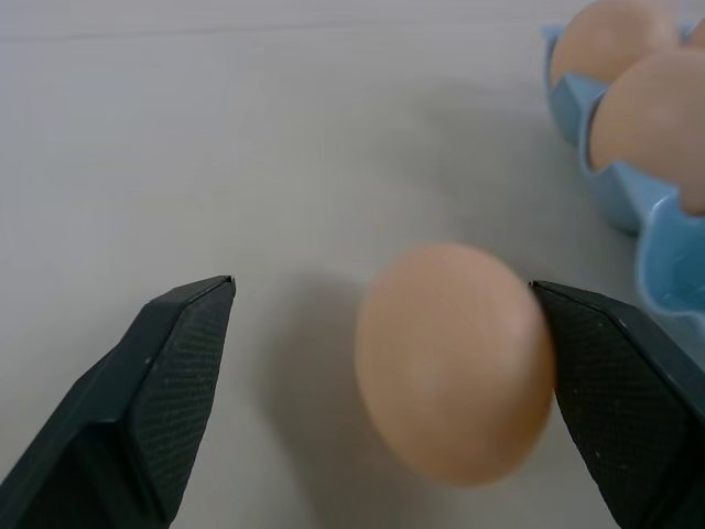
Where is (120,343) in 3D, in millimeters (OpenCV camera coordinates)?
(-35, 12, 66)

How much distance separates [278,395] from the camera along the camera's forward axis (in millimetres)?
105

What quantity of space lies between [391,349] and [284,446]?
36 mm

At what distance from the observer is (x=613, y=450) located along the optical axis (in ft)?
0.224

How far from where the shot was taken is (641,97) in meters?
0.125

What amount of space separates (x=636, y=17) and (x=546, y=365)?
137 millimetres

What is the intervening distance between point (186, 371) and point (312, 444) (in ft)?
0.131

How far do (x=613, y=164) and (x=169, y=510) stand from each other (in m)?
0.140

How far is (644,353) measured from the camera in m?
0.064

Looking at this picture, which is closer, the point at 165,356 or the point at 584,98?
the point at 165,356

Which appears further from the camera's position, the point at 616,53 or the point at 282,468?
the point at 616,53

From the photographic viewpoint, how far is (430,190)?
0.159 metres

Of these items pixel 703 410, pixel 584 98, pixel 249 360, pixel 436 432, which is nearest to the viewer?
pixel 703 410

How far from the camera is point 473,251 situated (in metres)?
0.094

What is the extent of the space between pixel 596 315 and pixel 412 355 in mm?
32

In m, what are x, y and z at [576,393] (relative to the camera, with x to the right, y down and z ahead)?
(0.041, 0.023, 0.079)

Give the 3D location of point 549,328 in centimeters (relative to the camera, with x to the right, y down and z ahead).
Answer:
(4.0, 1.3, 8.9)

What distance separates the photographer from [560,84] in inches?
6.09

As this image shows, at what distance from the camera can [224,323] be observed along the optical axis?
3.67 inches

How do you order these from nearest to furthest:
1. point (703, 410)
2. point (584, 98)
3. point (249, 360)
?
1. point (703, 410)
2. point (249, 360)
3. point (584, 98)

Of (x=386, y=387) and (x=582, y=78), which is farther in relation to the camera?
(x=582, y=78)

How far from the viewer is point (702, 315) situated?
10.5 centimetres
